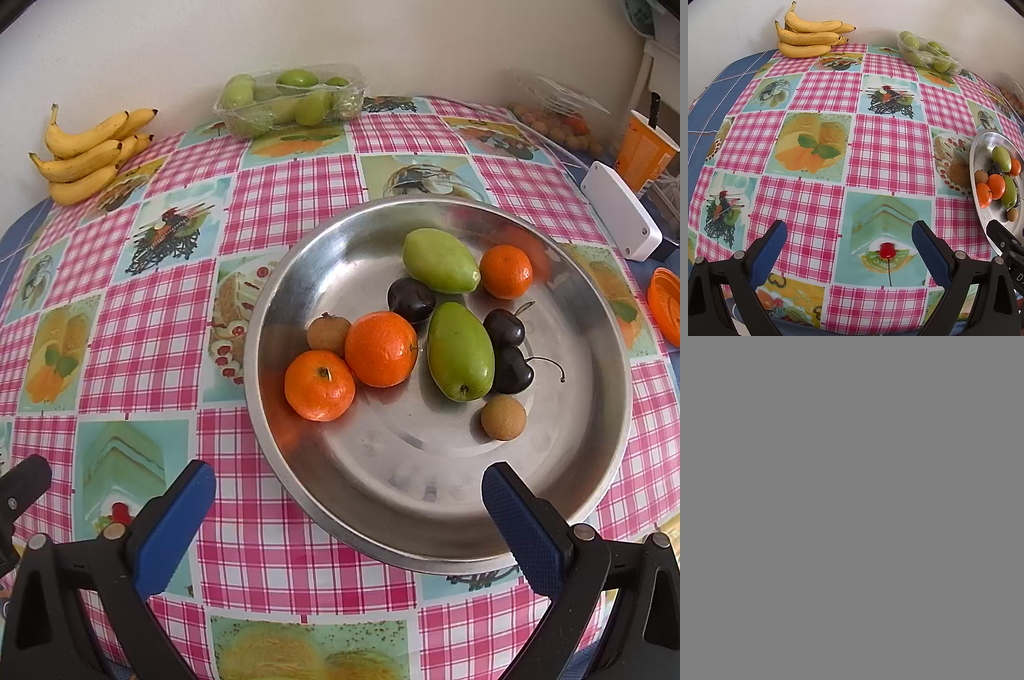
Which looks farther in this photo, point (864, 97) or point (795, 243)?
point (864, 97)

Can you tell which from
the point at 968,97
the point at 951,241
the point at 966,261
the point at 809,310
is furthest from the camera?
the point at 968,97

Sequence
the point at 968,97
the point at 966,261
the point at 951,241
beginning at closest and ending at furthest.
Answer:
the point at 966,261
the point at 951,241
the point at 968,97

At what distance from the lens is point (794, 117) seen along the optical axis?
0.246 m

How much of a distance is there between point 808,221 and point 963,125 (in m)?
0.320

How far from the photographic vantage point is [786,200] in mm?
190

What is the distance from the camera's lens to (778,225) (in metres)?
0.092

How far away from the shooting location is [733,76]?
1.117ft

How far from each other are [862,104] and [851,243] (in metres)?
0.218

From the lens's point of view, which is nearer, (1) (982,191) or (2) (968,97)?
(1) (982,191)

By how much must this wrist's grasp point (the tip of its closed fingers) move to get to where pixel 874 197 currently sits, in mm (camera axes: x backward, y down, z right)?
(-67, -6, 29)

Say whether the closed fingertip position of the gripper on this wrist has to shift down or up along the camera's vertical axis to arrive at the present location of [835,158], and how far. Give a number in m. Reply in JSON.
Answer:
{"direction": "up", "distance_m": 0.056}

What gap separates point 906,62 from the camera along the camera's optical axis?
343mm

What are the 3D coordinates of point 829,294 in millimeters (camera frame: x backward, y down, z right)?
(-142, 148, -30)

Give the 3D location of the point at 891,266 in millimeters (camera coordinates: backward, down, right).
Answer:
(-159, 116, 44)

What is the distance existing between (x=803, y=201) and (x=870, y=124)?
15.1 centimetres

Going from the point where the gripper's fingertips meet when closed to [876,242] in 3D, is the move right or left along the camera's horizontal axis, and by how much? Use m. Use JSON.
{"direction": "right", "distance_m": 0.031}

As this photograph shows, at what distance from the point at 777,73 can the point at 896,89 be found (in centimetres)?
28.7

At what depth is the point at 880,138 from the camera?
0.761 ft

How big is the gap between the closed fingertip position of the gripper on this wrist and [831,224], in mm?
62

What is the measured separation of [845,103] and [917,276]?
0.933 feet

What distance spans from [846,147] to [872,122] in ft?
0.203

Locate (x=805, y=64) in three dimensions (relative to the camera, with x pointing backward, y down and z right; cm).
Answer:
(-32.2, -26.2, -12.3)

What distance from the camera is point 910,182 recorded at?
0.204 metres

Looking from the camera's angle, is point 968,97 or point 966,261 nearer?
point 966,261

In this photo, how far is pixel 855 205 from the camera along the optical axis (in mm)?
190

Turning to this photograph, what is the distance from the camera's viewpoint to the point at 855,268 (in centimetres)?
15.8
